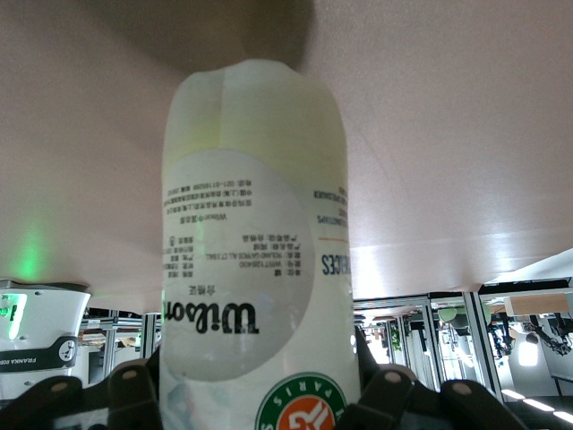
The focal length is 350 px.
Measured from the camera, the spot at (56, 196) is 283 mm away.
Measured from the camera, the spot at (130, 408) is 90 mm away.
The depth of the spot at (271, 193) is 107 mm.
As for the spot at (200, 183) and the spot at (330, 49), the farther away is the spot at (330, 49).
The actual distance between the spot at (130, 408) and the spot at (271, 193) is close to 70 mm.
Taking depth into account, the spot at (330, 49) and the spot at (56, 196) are 253 mm apart.
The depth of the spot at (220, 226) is 104 mm.
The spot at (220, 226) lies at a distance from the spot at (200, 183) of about 16 mm.
